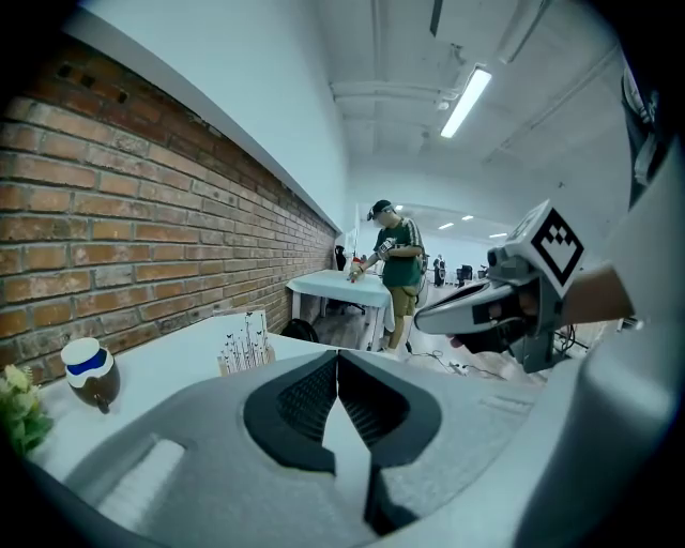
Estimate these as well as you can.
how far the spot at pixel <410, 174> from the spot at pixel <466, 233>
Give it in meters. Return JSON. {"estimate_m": 2.40}
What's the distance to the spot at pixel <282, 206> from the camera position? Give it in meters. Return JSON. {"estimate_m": 1.03}
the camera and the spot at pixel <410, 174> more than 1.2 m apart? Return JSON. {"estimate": true}
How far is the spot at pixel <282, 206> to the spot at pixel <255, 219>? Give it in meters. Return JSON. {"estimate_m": 0.31}
